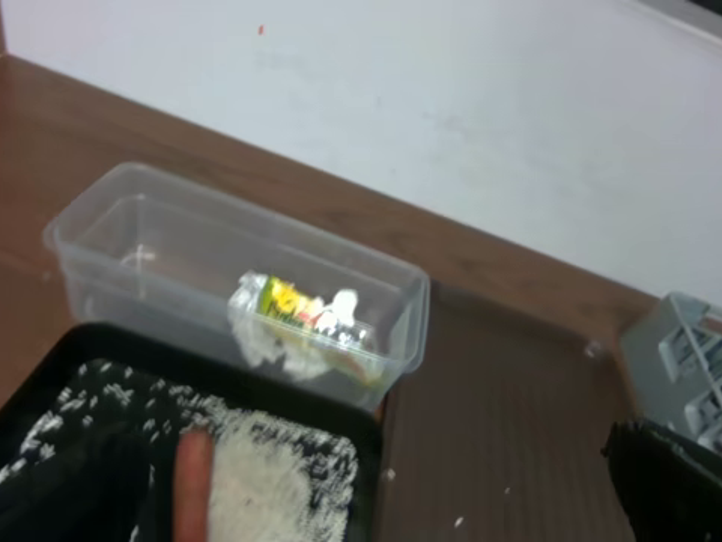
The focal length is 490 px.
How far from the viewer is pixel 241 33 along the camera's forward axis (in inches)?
25.53

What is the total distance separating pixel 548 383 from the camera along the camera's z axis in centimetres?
57.4

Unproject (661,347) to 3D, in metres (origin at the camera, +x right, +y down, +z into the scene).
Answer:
(0.377, 0.095, 0.599)

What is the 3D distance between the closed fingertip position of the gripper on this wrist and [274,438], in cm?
35.1

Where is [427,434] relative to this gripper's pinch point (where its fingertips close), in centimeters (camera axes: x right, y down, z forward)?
(6.3, 12.4, 37.6)

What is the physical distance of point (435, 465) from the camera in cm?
44.9

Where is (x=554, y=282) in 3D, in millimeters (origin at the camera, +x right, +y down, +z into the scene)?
(295, 17, 736)

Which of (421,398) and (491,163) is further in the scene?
(491,163)

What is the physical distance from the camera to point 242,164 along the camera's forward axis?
70.3 centimetres

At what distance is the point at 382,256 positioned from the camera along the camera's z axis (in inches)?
19.36

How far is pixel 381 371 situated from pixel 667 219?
561 millimetres

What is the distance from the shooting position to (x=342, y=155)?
0.73 m

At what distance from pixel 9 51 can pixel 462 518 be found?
0.85 metres

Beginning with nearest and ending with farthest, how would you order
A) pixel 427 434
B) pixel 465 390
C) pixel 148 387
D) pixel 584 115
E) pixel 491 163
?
1. pixel 148 387
2. pixel 427 434
3. pixel 465 390
4. pixel 584 115
5. pixel 491 163

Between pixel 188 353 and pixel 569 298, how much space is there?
0.55 meters

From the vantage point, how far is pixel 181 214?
19.60 inches

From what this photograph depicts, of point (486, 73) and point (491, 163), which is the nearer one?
point (486, 73)

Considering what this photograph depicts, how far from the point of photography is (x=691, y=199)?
2.269ft

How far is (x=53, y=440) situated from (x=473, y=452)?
1.173ft

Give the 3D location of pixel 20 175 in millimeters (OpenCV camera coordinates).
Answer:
(-381, -107, 554)

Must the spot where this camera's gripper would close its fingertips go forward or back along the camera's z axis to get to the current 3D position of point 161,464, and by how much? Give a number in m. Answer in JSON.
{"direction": "forward", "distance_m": 0.281}

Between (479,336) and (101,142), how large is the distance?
0.54 metres

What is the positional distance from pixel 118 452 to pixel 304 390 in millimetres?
351

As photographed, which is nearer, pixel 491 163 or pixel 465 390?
pixel 465 390

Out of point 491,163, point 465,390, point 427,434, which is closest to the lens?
point 427,434

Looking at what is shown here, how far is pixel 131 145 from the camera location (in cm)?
65.7

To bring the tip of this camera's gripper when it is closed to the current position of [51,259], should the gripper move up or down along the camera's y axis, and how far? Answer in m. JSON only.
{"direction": "up", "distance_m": 0.045}
